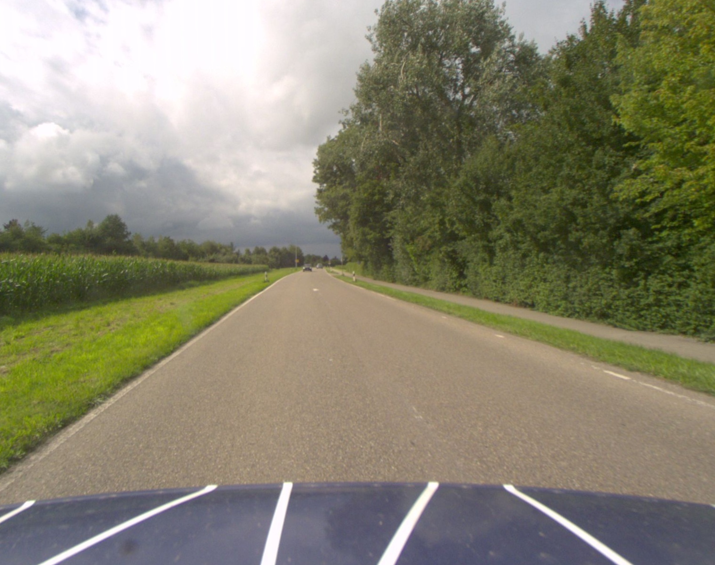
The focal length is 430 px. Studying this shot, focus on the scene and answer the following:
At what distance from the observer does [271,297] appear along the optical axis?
21.3 m

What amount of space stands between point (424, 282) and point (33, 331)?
1150 inches

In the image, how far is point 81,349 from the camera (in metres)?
7.81

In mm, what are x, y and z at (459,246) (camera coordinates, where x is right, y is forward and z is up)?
(5726, 26990, 2198)

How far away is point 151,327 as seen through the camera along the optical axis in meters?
10.7

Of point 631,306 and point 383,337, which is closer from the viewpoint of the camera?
point 383,337

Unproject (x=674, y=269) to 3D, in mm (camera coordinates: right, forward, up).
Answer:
(7893, 12541, 377)

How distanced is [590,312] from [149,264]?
2233cm

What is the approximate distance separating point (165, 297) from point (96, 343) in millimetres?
12646

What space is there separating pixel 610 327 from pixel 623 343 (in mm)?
3225

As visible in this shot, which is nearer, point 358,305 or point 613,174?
point 613,174

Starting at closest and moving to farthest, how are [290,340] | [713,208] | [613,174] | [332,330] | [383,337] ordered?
[290,340] < [383,337] < [332,330] < [713,208] < [613,174]

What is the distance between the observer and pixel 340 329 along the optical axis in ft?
34.9

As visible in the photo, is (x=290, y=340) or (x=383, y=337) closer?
(x=290, y=340)

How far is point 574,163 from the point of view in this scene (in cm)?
1376

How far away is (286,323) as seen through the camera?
11.4m

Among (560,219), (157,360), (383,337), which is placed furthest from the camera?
(560,219)

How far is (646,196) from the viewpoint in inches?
524

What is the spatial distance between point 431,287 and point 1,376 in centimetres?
2922

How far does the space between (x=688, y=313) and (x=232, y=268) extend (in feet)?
156

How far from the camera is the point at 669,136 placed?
35.7 ft

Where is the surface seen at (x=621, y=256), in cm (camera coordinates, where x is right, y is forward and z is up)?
(719, 1347, 77)

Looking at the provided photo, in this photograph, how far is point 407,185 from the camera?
106ft
